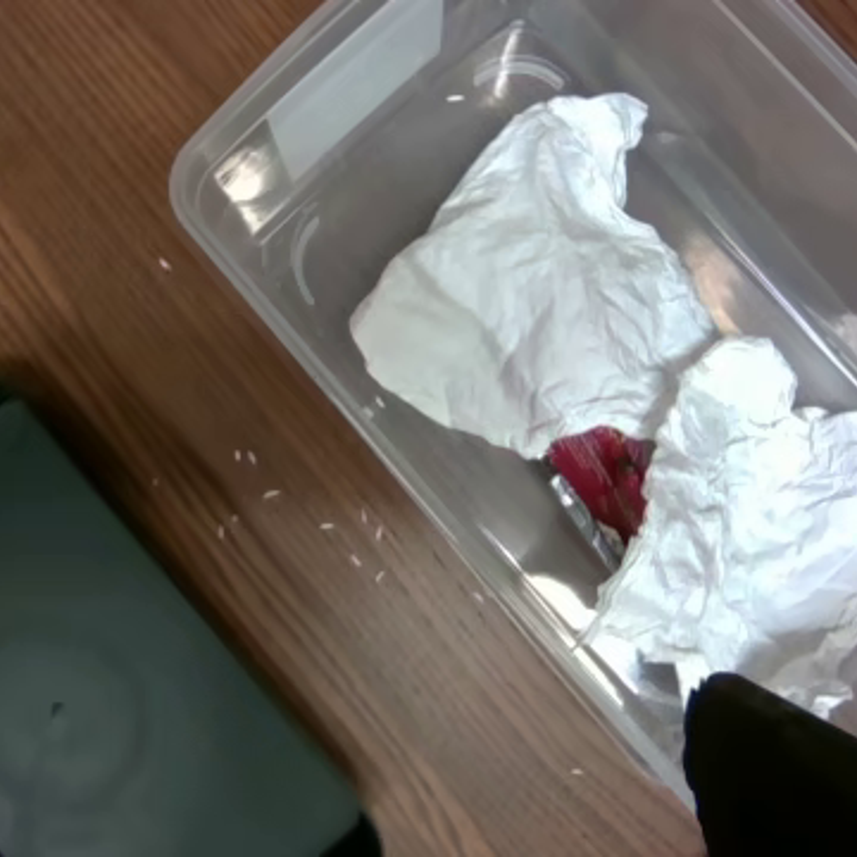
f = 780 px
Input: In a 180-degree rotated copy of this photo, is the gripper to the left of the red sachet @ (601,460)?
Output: no
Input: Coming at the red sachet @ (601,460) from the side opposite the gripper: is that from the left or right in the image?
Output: right
